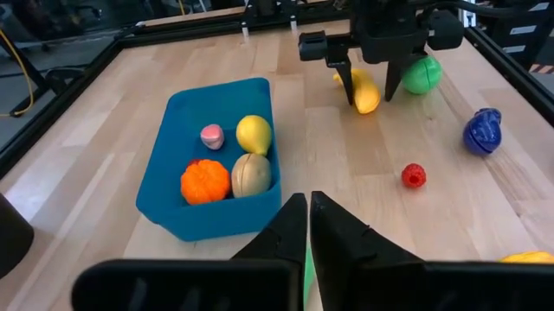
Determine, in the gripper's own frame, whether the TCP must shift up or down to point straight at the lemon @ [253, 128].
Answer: down
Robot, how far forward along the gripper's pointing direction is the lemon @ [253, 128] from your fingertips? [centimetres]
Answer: 22.0
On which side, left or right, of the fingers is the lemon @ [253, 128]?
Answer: left
